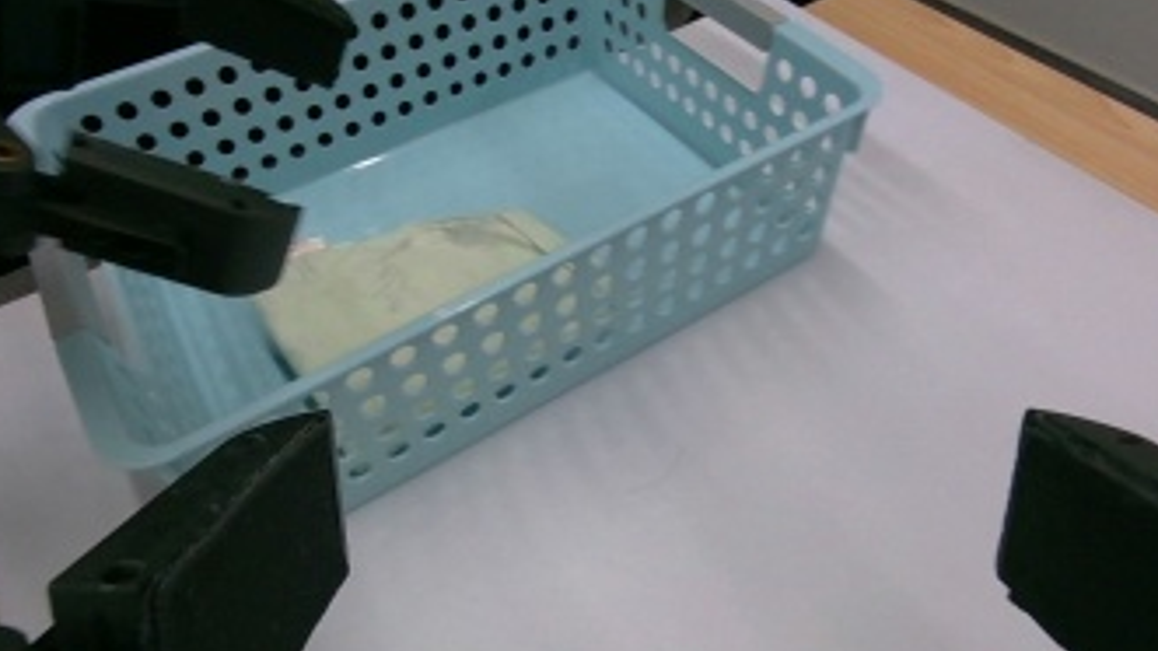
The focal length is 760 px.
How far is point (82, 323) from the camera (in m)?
0.239
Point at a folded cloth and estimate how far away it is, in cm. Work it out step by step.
Location: (397, 274)
Endpoints: (275, 324), (504, 210)
Size in the image = √((504 − 275)² + (324 − 210)²) = 256 px
True size ≈ 11.1 cm
Depth = focal length × true size / size in the image = 760 × 11.1 / 256 = 33.0 cm
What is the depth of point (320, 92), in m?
0.368
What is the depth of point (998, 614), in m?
0.248
